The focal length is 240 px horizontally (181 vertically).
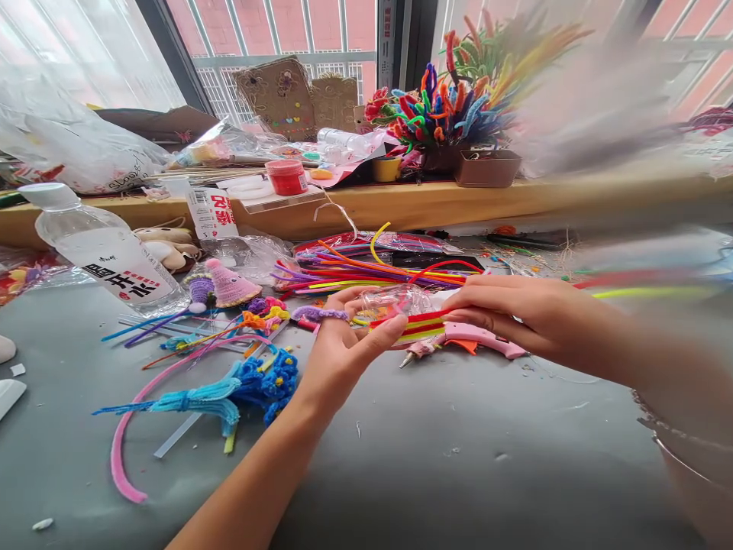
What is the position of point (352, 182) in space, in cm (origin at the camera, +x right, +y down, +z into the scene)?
(-3.1, -26.5, 51.2)

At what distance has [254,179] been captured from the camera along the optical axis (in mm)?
428

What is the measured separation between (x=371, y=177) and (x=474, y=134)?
0.787 ft

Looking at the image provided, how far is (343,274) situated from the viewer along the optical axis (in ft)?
1.23

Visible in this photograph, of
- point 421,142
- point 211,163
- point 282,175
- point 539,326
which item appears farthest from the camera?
point 211,163

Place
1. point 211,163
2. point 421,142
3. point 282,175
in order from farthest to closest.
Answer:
1. point 211,163
2. point 421,142
3. point 282,175

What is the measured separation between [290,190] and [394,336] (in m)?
0.36

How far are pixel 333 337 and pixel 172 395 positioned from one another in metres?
0.17

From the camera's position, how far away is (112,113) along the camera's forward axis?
57.8 centimetres

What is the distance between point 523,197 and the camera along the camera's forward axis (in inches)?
18.92

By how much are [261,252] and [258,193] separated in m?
0.14

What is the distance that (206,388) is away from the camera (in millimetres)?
216

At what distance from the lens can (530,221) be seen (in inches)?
22.75

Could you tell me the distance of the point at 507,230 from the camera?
0.58 metres

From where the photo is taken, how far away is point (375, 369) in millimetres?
273

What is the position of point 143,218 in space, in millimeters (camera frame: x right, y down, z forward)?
(-425, -145, 450)

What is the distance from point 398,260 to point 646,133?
0.63 metres

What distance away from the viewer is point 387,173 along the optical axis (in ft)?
1.60

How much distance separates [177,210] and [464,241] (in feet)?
1.96

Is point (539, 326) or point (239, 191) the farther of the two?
point (239, 191)

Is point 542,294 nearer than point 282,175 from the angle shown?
Yes

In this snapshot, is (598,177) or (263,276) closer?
(263,276)

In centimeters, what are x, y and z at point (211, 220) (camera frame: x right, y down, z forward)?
(-25.2, -11.9, 38.6)
